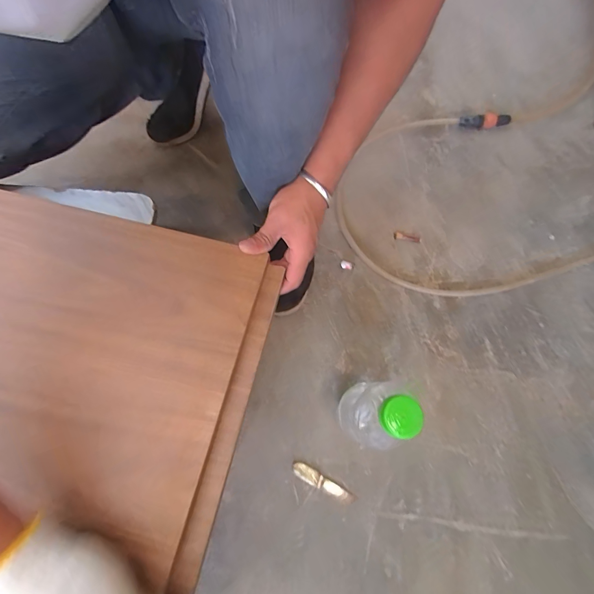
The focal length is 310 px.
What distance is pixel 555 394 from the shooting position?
503mm

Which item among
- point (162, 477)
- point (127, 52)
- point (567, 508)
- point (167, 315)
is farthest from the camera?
point (567, 508)

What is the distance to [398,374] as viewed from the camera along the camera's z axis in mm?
515

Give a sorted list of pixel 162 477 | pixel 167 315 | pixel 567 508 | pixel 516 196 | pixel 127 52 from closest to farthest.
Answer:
pixel 162 477 → pixel 167 315 → pixel 127 52 → pixel 567 508 → pixel 516 196

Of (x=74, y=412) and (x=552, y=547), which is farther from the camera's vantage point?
(x=552, y=547)

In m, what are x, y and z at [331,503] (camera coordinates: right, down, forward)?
(0.052, 0.306, 0.462)

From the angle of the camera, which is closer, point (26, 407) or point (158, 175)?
point (26, 407)

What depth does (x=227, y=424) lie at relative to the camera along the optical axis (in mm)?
330

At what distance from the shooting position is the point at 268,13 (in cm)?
19.6

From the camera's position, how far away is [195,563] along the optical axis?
0.291 m

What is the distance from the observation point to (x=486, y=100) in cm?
67.4

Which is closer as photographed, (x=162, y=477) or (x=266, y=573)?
(x=162, y=477)

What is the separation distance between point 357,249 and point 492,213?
0.926 feet

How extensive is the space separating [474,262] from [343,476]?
44.0cm

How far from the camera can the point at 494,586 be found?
0.427 m

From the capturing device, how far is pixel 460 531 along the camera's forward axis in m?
0.445

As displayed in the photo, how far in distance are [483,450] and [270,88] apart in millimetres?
562

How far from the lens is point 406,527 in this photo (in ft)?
1.474

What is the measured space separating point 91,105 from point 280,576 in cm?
72.9

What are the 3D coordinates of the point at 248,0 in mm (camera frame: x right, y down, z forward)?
(-29, -182, 194)

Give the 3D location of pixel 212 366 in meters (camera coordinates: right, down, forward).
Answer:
(-0.087, 0.072, 0.329)

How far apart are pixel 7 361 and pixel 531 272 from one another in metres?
0.774

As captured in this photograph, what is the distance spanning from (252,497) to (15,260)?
0.433 metres
